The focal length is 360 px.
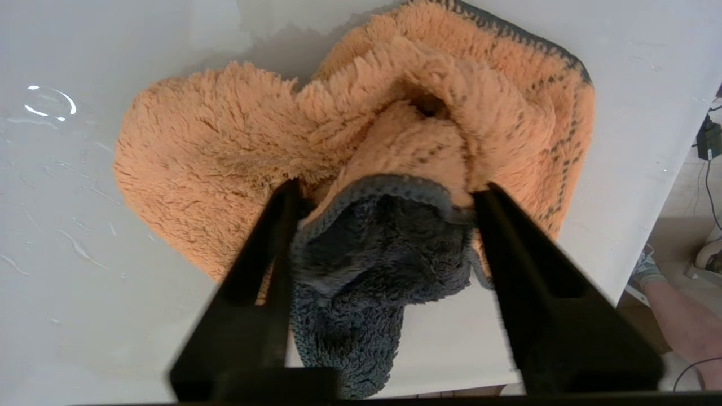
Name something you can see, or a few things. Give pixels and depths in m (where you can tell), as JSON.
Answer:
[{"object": "orange-tan towel", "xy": [225, 163]}, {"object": "counter", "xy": [84, 236], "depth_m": 0.134}]

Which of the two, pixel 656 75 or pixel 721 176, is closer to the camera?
pixel 656 75

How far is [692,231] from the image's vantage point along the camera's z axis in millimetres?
1204

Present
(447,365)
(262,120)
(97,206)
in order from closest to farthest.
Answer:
(262,120) < (97,206) < (447,365)

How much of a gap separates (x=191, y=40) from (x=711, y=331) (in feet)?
4.066

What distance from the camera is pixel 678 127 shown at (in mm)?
150

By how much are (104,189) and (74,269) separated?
0.132 feet

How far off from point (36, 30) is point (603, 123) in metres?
0.192

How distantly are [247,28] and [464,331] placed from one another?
17.1cm

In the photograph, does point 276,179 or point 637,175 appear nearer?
point 276,179

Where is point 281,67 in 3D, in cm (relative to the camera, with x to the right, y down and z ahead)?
(-2.7, -4.5, 11.9)

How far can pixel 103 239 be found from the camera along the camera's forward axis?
0.446ft

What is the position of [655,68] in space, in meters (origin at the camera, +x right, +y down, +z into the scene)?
(0.110, -0.051, 0.133)

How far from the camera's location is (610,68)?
5.15 inches

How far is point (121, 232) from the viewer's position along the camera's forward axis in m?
0.136

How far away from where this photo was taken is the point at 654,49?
0.129 metres

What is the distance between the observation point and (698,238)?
4.010ft

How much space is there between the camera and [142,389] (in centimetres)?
17.6
